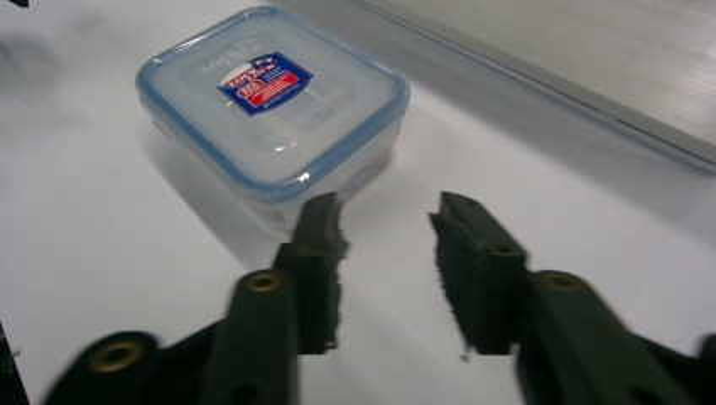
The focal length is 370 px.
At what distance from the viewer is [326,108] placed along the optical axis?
0.524 feet

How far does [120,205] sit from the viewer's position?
8.07 inches

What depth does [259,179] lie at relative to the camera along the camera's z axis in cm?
14.2

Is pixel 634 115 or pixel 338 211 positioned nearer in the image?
pixel 338 211

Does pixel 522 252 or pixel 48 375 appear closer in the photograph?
pixel 522 252

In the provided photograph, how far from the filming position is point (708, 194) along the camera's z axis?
0.18m

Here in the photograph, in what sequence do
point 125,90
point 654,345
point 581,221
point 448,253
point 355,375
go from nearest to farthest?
point 654,345 < point 448,253 < point 355,375 < point 581,221 < point 125,90

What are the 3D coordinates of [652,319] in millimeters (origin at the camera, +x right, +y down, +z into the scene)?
(123, 49, 151)

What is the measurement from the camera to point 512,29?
240 mm

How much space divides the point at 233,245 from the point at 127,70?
18.5 cm

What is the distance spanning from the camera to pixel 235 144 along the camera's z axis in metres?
0.15

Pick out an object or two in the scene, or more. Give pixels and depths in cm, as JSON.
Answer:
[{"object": "container", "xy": [271, 108], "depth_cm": 16.1}]

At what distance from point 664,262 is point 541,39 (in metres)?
0.15

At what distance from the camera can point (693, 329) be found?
0.15m

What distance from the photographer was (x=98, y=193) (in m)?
0.21

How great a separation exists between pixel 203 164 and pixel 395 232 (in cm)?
9.4

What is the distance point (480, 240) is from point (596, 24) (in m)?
0.24

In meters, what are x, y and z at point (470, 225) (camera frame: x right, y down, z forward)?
(0.026, 0.005, 0.084)
